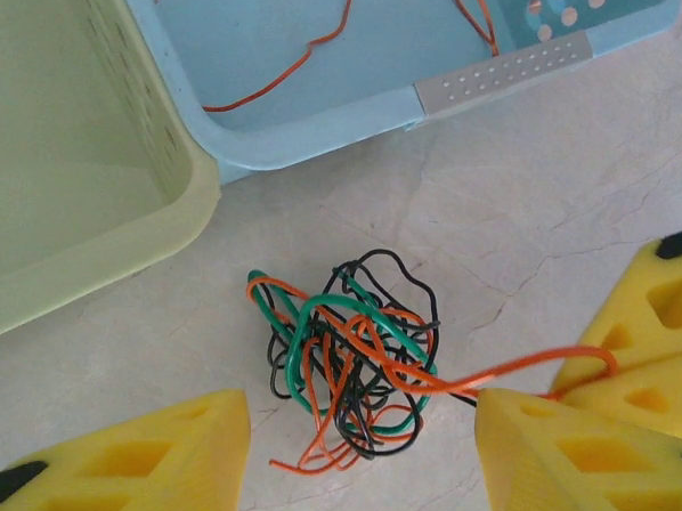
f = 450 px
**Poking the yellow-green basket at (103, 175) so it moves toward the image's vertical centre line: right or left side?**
left

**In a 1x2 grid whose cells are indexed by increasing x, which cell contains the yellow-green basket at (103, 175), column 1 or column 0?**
column 0

